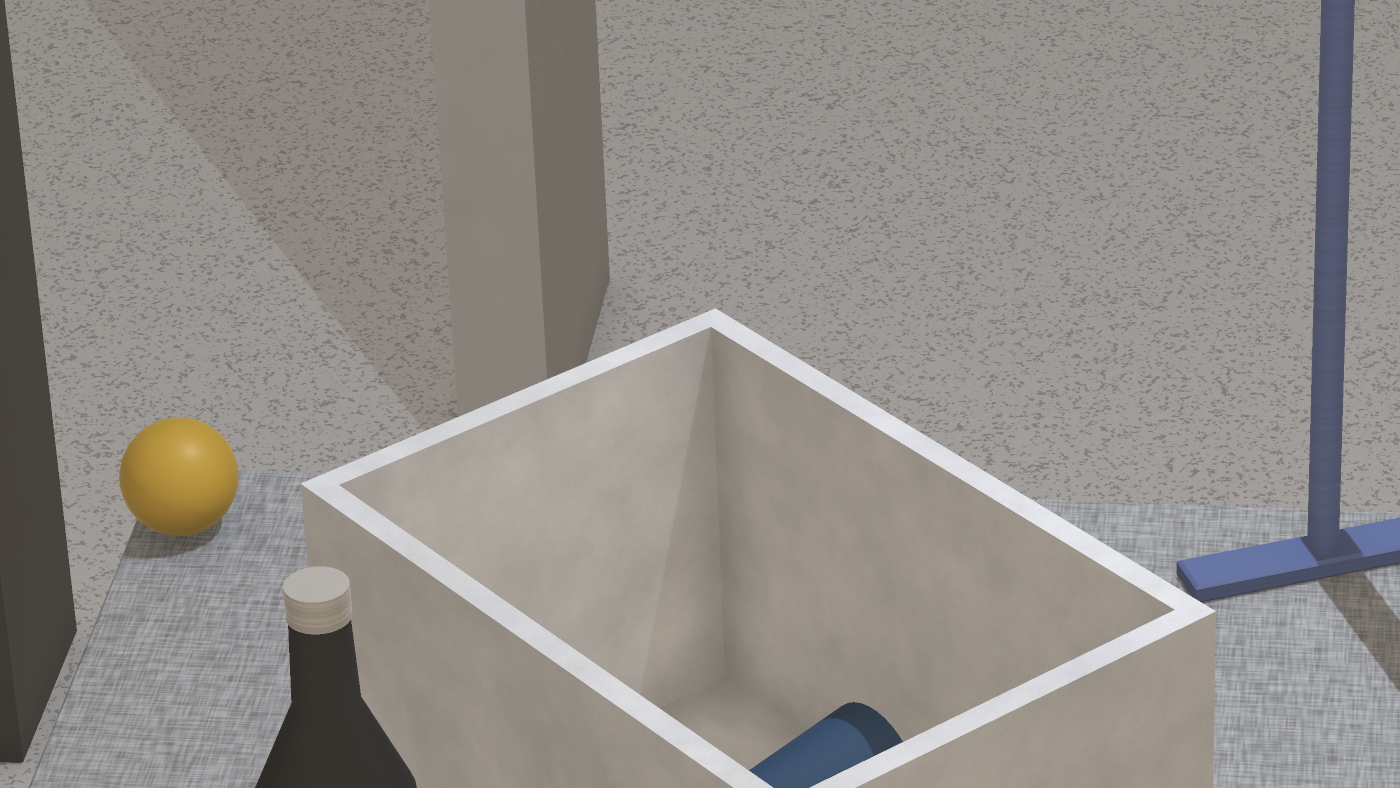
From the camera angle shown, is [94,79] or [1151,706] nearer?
[1151,706]

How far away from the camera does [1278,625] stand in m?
2.897

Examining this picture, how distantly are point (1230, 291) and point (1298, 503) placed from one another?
0.345 meters

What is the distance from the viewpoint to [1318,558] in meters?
2.930

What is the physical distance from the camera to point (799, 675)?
280.6 centimetres

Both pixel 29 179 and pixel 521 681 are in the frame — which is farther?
pixel 29 179

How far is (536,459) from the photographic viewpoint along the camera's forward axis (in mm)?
2715

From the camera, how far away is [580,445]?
273.1cm

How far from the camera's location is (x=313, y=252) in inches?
185.47

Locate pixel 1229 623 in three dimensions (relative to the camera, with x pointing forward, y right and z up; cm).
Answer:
(290.0, 28.7, -12.4)

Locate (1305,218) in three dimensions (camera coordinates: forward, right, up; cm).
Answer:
(469.8, 53.1, 15.4)

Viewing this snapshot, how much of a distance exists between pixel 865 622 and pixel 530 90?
1.506 metres

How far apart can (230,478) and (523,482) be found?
32.6 centimetres

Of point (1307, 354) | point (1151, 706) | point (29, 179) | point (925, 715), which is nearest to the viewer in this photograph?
point (1151, 706)

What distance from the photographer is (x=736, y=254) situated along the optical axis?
468.0 cm

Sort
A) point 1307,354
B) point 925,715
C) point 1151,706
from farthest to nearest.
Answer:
point 1307,354
point 925,715
point 1151,706

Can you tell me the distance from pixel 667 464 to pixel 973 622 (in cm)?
20.9

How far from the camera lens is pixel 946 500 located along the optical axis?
2637 millimetres

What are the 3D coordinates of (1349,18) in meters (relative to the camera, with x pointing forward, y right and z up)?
(2.767, 0.335, 0.194)

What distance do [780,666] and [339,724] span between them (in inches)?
17.29

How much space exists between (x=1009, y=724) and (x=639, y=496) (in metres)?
0.379

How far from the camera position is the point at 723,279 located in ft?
15.233

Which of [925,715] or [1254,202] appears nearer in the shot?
[925,715]
